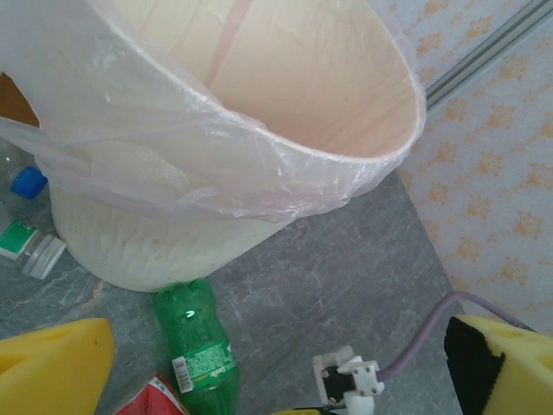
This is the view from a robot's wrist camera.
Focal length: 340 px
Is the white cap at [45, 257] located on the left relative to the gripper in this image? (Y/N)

Y

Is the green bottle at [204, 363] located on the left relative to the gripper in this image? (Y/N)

Y

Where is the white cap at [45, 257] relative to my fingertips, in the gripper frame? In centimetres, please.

21.4 centimetres left, 10.4 centimetres down and 18.8 centimetres forward

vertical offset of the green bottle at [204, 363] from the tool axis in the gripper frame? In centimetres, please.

19.7 centimetres down

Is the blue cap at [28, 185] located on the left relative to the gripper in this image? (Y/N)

Y

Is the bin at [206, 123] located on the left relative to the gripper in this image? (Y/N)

Y

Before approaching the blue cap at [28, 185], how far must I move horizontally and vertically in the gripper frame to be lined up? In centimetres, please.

24.7 centimetres left and 5.3 centimetres down

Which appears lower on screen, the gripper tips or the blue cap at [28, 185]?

the gripper tips

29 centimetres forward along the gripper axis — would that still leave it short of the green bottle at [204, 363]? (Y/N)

N

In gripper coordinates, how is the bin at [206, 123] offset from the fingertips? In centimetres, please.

2.9 centimetres left, 4.3 centimetres up and 6.8 centimetres forward

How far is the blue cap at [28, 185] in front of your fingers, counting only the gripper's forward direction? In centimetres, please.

23.7 centimetres

